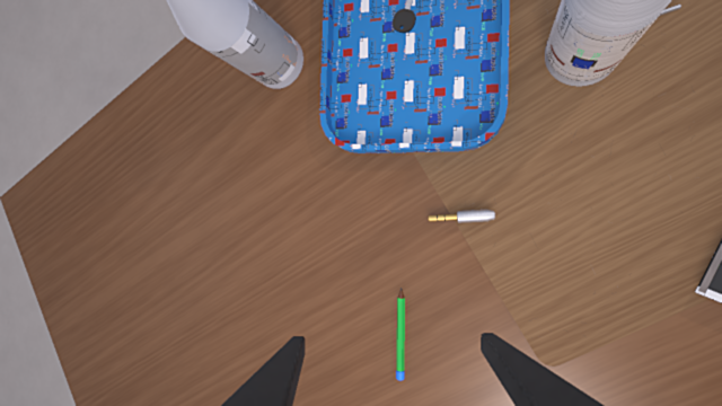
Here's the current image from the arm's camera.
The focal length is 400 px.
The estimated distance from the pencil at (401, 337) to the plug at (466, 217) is 143 mm.
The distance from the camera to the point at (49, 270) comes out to 585 mm.
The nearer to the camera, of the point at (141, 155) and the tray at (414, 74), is the tray at (414, 74).
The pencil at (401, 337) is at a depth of 415 mm.
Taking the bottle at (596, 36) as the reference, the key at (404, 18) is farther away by 146 mm.
